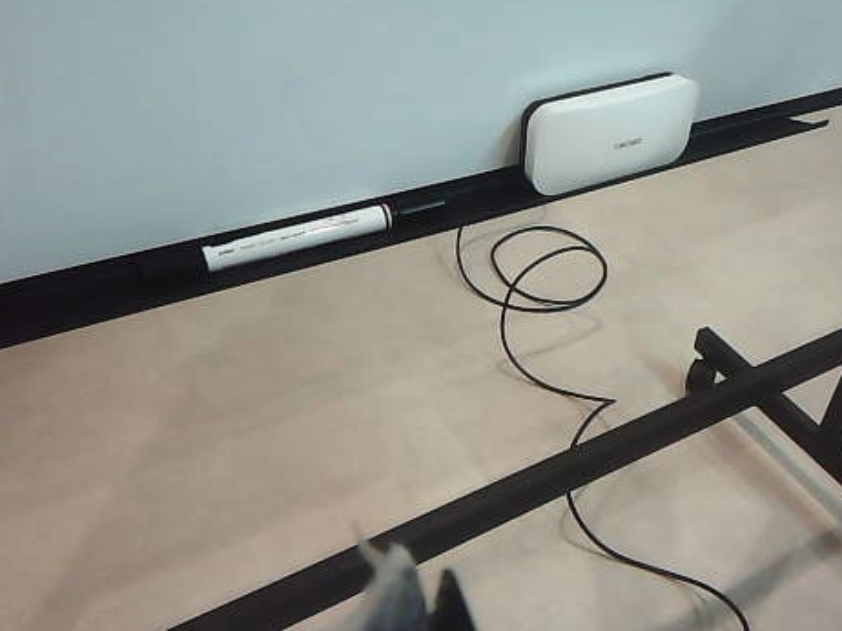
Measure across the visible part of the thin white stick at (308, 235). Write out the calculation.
Actual span ~ 10.7 cm
Edge pixels: (206, 260), (390, 215)
Span in pixels = sqrt((390 - 206)**2 + (260 - 215)**2) = 189 px
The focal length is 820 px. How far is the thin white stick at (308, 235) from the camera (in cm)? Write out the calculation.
Distance from the camera = focal length * actual span / span in pixels = 820 * 10.7 / 189 = 46.4 cm
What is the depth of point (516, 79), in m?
0.506
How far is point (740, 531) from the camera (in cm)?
114.3
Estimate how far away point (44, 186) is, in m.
0.399
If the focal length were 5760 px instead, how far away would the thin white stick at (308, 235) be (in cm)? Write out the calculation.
Distance from the camera = focal length * actual span / span in pixels = 5760 * 10.7 / 189 = 326.1 cm
